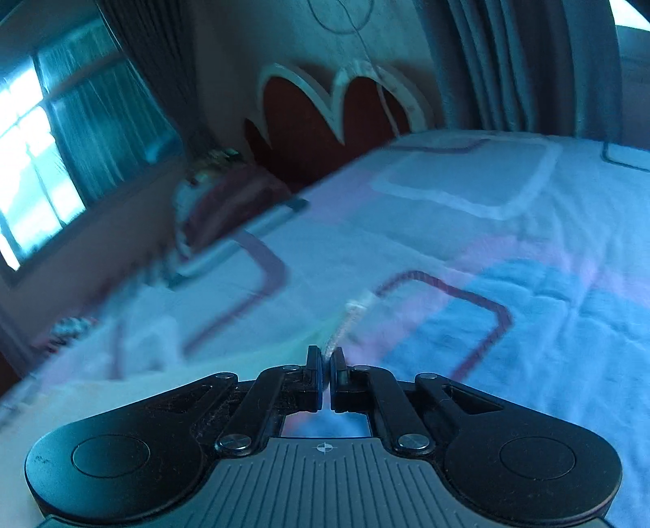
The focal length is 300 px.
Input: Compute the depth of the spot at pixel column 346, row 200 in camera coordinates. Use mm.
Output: 440mm, roughly.
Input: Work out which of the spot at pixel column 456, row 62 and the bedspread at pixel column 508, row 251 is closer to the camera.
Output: The bedspread at pixel column 508, row 251 is the nearer one.
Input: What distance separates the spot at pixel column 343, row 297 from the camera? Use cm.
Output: 26.7cm from the camera.
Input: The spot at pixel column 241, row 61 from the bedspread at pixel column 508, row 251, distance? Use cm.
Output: Straight line: 182.1cm.
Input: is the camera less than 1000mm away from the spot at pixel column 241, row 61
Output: nope
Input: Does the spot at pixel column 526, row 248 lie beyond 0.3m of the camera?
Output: nope
